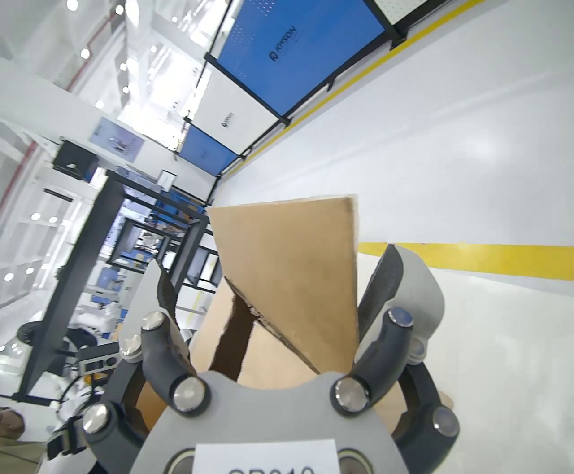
For the surface at (410, 96) and the surface at (380, 353), which is farther from the camera?
The surface at (410, 96)

What depth would a depth sensor at the camera report for the surface at (347, 50) (millimetres)?
About 1719 mm

Give the depth of the surface at (354, 53) relative to the camera. (Unit: millimetres)
About 1722 mm

Identify the one closer to the camera: the surface at (376, 367) or the surface at (431, 66).
The surface at (376, 367)

From the camera, how far is the surface at (105, 414) (millimetres)?
About 63 mm

